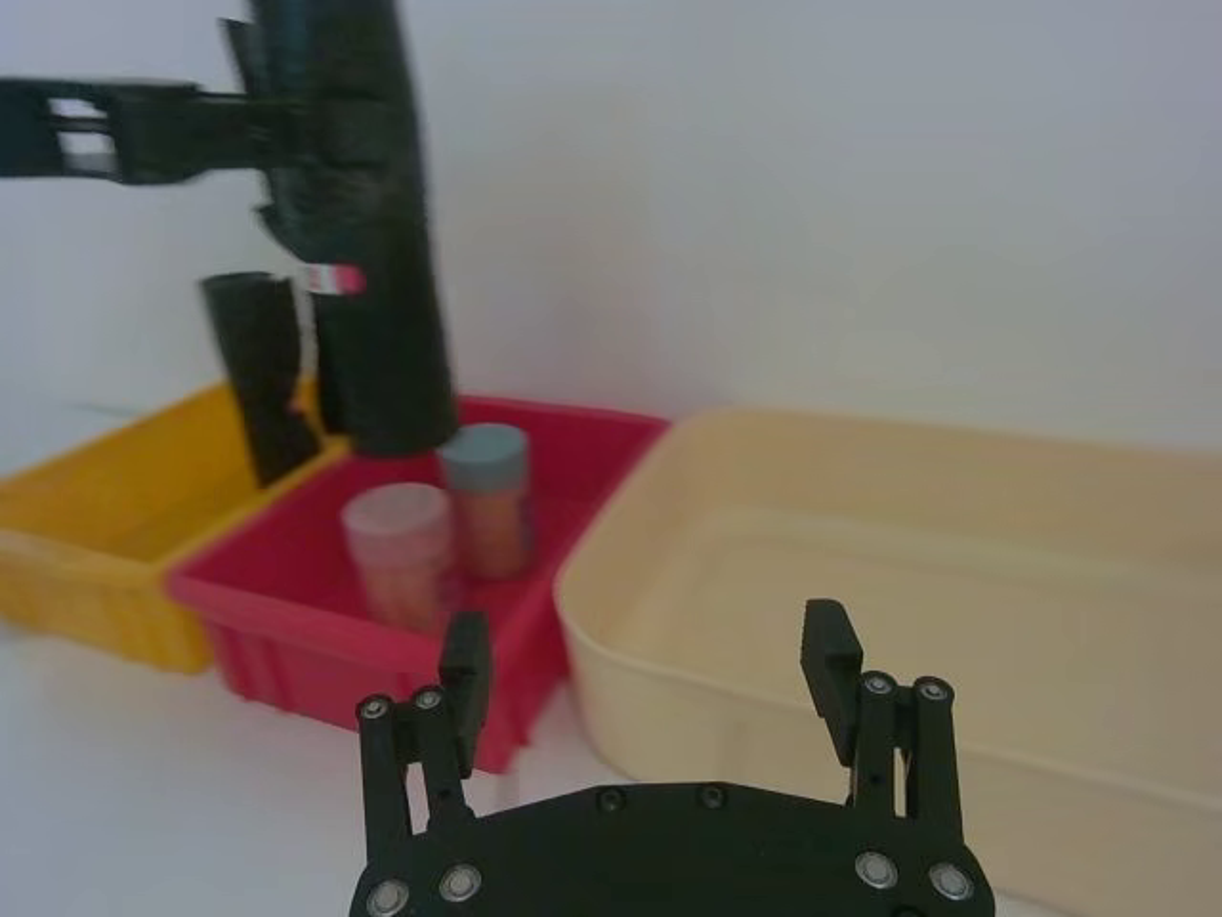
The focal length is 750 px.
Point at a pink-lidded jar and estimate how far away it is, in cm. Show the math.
Pixel: (401, 524)
Endpoints: (359, 567), (453, 552)
Apparent span = sqrt((453 - 359)^2 + (567 - 552)^2) = 95 px
Physical span: about 4.7 cm
Depth = focal length * physical span / apparent span = 750 * 4.7 / 95 = 37.1 cm
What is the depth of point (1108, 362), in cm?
39.8
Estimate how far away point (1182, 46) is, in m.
0.334
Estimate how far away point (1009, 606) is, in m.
0.416
